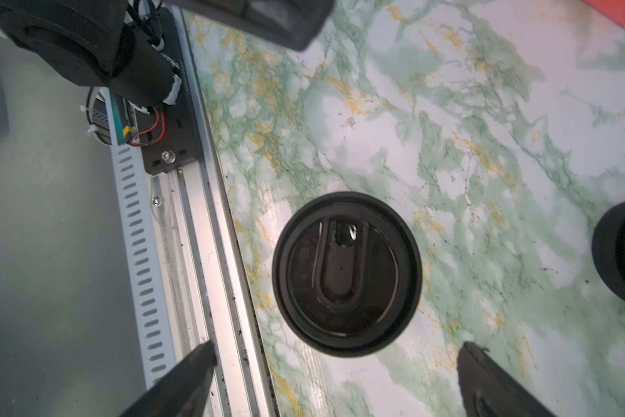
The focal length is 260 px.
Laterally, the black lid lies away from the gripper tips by 8mm to the right.
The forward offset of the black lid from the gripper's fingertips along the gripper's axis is 51mm.
